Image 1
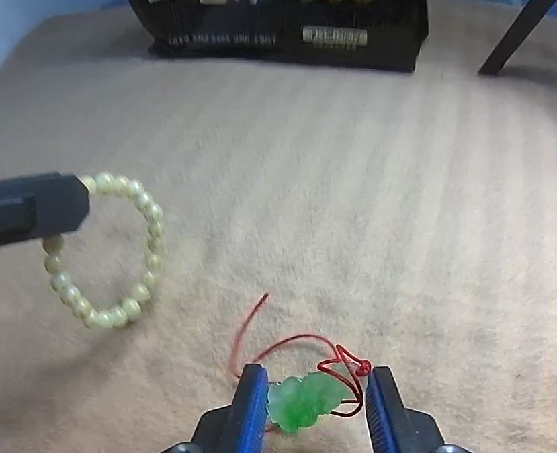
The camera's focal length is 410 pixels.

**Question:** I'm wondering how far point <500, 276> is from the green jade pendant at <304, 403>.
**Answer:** 0.106 metres

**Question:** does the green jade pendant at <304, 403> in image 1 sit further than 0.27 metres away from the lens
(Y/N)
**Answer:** N

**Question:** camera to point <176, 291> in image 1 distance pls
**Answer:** 0.188 metres

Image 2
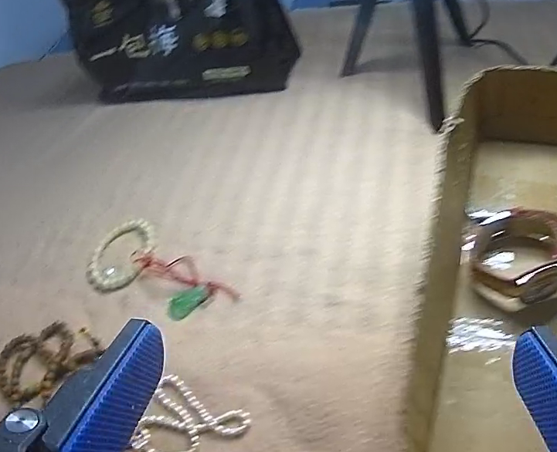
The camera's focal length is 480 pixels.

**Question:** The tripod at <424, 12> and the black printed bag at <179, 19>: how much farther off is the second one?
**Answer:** 0.105 metres

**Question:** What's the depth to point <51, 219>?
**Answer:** 0.406 metres

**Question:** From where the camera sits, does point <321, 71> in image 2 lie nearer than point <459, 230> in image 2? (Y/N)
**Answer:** N

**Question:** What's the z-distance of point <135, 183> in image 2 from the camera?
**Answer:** 0.406 metres

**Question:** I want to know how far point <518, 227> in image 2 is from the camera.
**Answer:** 0.261 metres

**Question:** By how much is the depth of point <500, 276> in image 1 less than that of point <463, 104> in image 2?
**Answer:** 0.114 metres

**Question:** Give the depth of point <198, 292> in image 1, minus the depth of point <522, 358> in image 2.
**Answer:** 0.082 metres

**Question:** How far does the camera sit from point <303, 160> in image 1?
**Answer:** 0.226 metres

